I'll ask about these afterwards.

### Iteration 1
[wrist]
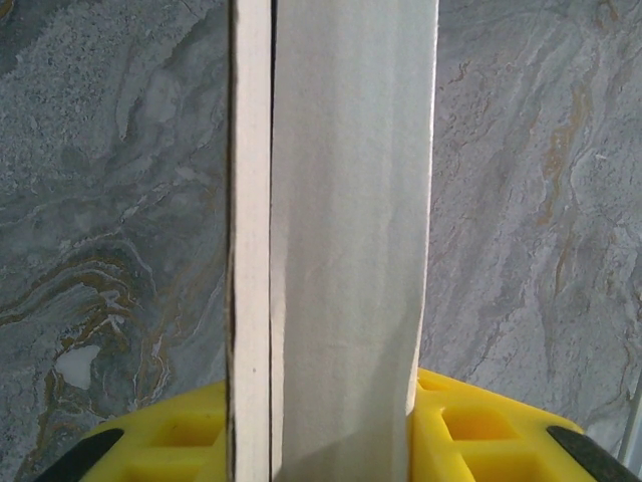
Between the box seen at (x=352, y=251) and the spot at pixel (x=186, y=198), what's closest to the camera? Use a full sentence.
Comparing the box seen at (x=352, y=251) and the spot at pixel (x=186, y=198), the smaller distance from the camera belongs to the box seen at (x=352, y=251).
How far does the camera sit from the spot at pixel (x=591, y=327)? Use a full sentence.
In camera coordinates, the spot at pixel (x=591, y=327) has a depth of 216 mm.

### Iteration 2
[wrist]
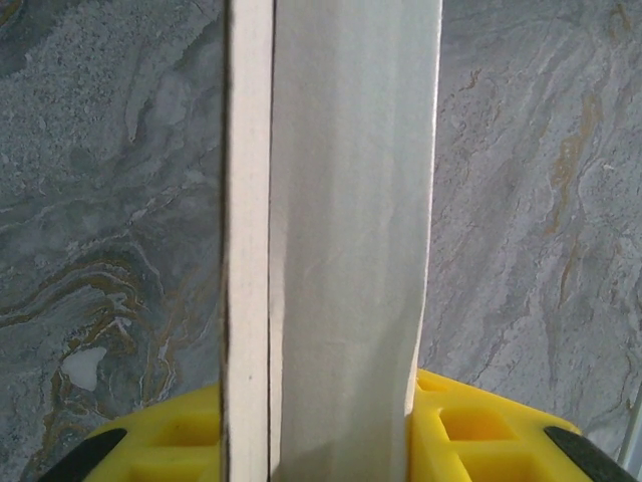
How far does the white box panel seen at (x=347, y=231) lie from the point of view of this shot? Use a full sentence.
As far as I can tell, the white box panel seen at (x=347, y=231) is 63 mm from the camera.
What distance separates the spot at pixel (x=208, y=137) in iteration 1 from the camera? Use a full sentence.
As far as I can tell, the spot at pixel (x=208, y=137) in iteration 1 is 189 mm from the camera.
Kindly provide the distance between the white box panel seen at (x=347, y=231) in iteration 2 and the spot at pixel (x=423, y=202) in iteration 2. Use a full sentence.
The vector from the white box panel seen at (x=347, y=231) in iteration 2 to the spot at pixel (x=423, y=202) in iteration 2 has a length of 14 mm.
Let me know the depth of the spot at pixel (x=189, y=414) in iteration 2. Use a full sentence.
Measured from the camera, the spot at pixel (x=189, y=414) in iteration 2 is 70 mm away.
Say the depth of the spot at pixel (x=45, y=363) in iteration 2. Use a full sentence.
The spot at pixel (x=45, y=363) in iteration 2 has a depth from the camera of 183 mm.
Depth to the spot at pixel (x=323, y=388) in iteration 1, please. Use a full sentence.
The distance from the camera to the spot at pixel (x=323, y=388) in iteration 1 comes out to 66 mm.
